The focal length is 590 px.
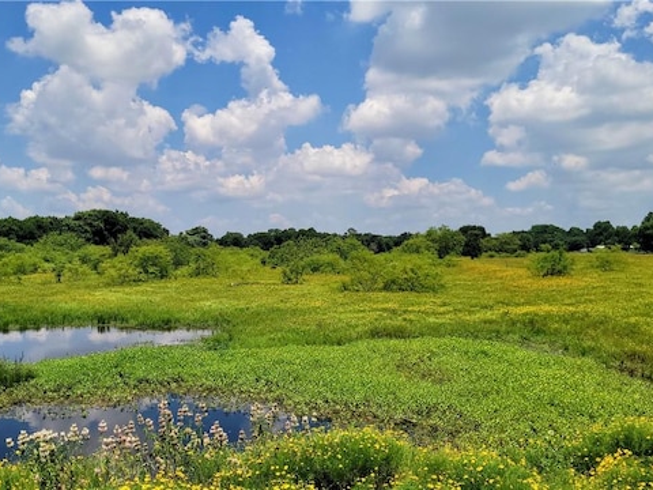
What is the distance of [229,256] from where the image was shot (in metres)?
67.1

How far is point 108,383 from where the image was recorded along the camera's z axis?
18.1 m

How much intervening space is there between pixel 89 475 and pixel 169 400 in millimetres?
7111

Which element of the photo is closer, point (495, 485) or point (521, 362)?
point (495, 485)

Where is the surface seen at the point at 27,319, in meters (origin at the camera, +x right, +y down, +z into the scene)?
(-16.37, 4.07, 31.05)

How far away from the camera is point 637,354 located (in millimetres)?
21449

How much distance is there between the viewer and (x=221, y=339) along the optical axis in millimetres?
25090

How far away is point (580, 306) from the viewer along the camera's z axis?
31.8m

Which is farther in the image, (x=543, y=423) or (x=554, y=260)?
(x=554, y=260)

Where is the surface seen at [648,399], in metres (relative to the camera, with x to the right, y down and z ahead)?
(8.71, 4.20, 16.53)

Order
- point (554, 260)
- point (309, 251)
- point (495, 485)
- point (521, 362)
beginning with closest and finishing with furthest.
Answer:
point (495, 485), point (521, 362), point (554, 260), point (309, 251)

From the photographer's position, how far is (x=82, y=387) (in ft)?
58.0

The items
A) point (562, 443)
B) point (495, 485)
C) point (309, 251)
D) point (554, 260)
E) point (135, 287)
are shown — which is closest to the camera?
point (495, 485)

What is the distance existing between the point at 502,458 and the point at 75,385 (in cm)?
1323

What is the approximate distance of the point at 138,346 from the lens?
2431 cm

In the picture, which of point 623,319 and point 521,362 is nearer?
point 521,362

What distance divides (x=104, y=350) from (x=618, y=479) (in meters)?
21.1

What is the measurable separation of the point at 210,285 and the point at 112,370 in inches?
1213

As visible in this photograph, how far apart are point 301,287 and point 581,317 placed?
23572 mm

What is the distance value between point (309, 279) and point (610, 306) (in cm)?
3089

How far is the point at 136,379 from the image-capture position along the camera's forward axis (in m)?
18.5

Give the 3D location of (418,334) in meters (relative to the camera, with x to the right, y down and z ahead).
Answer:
(3.95, 3.87, 25.69)

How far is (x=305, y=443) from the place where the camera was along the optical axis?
10.7m
